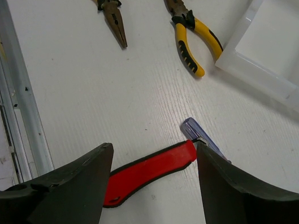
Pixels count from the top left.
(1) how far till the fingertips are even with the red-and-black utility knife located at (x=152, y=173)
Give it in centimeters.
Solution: Still 4.2 cm.
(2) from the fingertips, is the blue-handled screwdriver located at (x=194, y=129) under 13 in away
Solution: Yes
